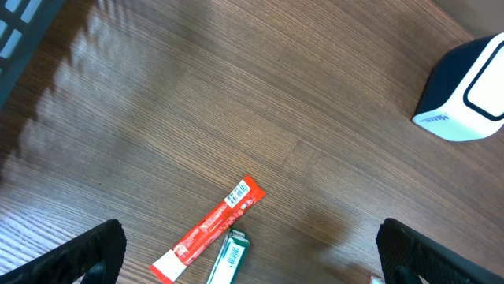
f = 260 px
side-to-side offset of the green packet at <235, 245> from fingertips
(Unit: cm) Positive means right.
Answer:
-1.9
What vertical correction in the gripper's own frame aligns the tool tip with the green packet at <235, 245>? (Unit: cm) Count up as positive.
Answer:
-15.4
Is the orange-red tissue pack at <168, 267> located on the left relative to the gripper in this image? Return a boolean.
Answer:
True
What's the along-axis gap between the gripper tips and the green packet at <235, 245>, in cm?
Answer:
13.2
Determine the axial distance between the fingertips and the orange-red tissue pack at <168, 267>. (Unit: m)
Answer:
0.132
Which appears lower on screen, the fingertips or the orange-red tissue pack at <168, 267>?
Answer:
The orange-red tissue pack at <168, 267>
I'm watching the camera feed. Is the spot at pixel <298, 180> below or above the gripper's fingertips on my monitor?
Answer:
Above
